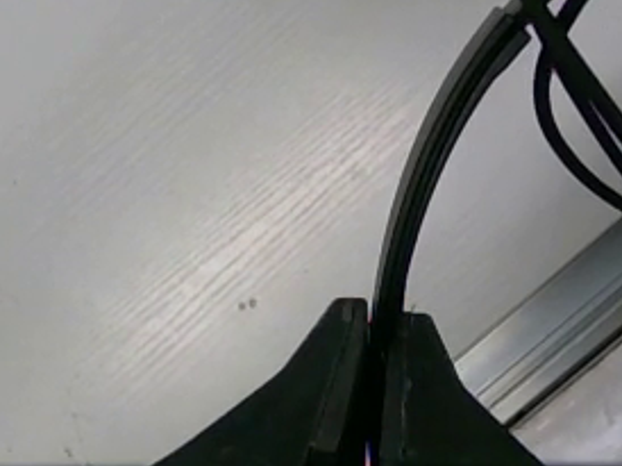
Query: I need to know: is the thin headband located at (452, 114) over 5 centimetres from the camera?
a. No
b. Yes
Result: b.
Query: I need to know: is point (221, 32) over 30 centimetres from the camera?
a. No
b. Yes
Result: b.
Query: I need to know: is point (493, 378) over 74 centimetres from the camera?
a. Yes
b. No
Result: b.
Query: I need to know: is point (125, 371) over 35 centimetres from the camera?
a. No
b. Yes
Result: b.
